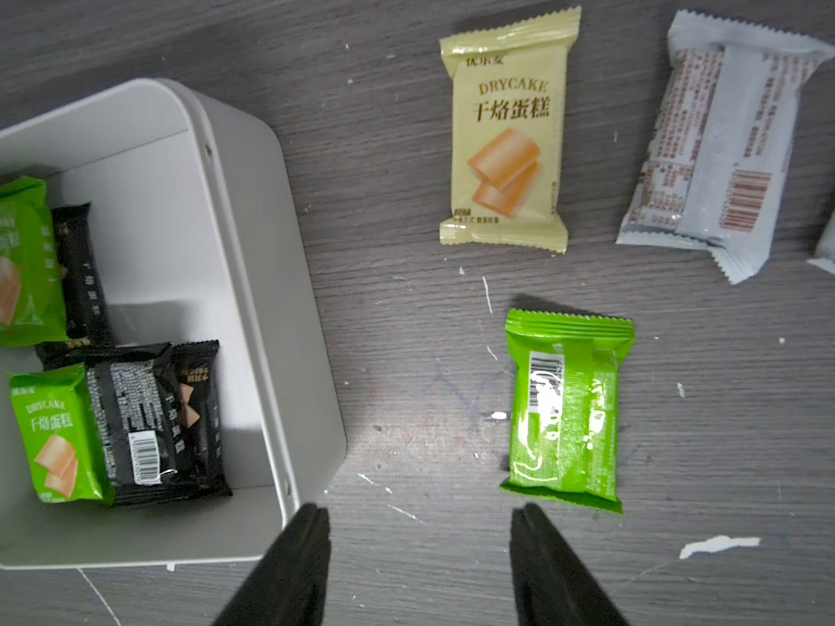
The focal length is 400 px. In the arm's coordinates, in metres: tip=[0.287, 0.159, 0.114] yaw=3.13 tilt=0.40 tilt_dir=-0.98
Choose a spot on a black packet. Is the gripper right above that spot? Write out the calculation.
Black packet: at (90, 333)
Going straight down, the gripper lands at: (486, 372)
Offset right in the image ≈ -0.208 m
Offset up in the image ≈ 0.012 m
Image right, in the arm's axes = (cos(yaw), sin(yaw)) = (cos(3.13), sin(3.13)) = (-1.000, 0.012)
Image up, in the arm's axes = (-sin(yaw), cos(yaw)) = (-0.012, -1.000)
Move = offset right × image right + offset up × image up = -0.208 × (-1.000, 0.012) + 0.012 × (-0.012, -1.000) = (0.208, -0.014) m
Goal = tip + move = (0.287, 0.159) + (0.208, -0.014) = (0.495, 0.145) m
Distance to move = √(0.208² + (-0.014)²) = 0.208 m
Lined up (within 0.02 m)? 0.208 ≥ 0.02, so no
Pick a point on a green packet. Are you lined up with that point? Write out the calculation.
Green packet: at (569, 351)
Going straight down, the gripper lands at: (486, 372)
Offset right in the image ≈ 0.037 m
Offset up in the image ≈ 0.015 m
Image right, in the arm's axes = (cos(yaw), sin(yaw)) = (cos(3.13), sin(3.13)) = (-1.000, 0.012)
Image up, in the arm's axes = (-sin(yaw), cos(yaw)) = (-0.012, -1.000)
Move = offset right × image right + offset up × image up = 0.037 × (-1.000, 0.012) + 0.015 × (-0.012, -1.000) = (-0.037, -0.015) m
Goal = tip + move = (0.287, 0.159) + (-0.037, -0.015) = (0.250, 0.144) m
Distance to move = √((-0.037)² + (-0.015)²) = 0.040 m
Lined up (within 0.02 m)? 0.040 ≥ 0.02, so no
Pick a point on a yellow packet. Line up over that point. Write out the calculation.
Yellow packet: at (505, 66)
Going straight down, the gripper lands at: (486, 372)
Offset right in the image ≈ 0.007 m
Offset up in the image ≈ 0.125 m
Image right, in the arm's axes = (cos(yaw), sin(yaw)) = (cos(3.13), sin(3.13)) = (-1.000, 0.012)
Image up, in the arm's axes = (-sin(yaw), cos(yaw)) = (-0.012, -1.000)
Move = offset right × image right + offset up × image up = 0.007 × (-1.000, 0.012) + 0.125 × (-0.012, -1.000) = (-0.009, -0.125) m
Goal = tip + move = (0.287, 0.159) + (-0.009, -0.125) = (0.278, 0.034) m
Distance to move = √((-0.009)² + (-0.125)²) = 0.125 m
Lined up already (within 0.02 m)? 0.125 ≥ 0.02, so no
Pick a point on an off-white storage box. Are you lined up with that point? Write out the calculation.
Off-white storage box: at (174, 163)
Going straight down, the gripper lands at: (486, 372)
Offset right in the image ≈ -0.165 m
Offset up in the image ≈ 0.095 m
Image right, in the arm's axes = (cos(yaw), sin(yaw)) = (cos(3.13), sin(3.13)) = (-1.000, 0.012)
Image up, in the arm's axes = (-sin(yaw), cos(yaw)) = (-0.012, -1.000)
Move = offset right × image right + offset up × image up = -0.165 × (-1.000, 0.012) + 0.095 × (-0.012, -1.000) = (0.164, -0.097) m
Goal = tip + move = (0.287, 0.159) + (0.164, -0.097) = (0.451, 0.062) m
Distance to move = √(0.164² + (-0.097)²) = 0.191 m
Lined up (within 0.02 m)? 0.191 ≥ 0.02, so no
